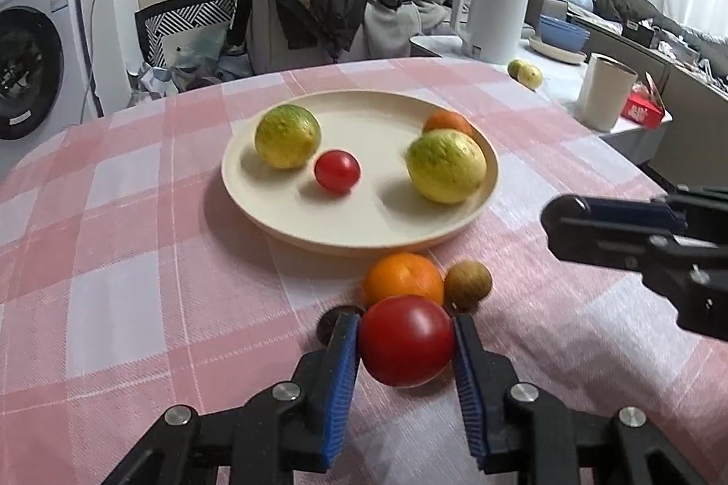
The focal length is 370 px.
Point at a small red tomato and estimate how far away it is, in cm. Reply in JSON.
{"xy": [337, 168], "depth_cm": 24.4}
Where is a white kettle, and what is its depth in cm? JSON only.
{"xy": [495, 0], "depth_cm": 71.1}
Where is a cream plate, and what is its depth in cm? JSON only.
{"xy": [384, 213], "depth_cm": 24.5}
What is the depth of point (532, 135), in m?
0.359
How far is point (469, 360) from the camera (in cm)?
10.0
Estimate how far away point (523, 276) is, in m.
0.222
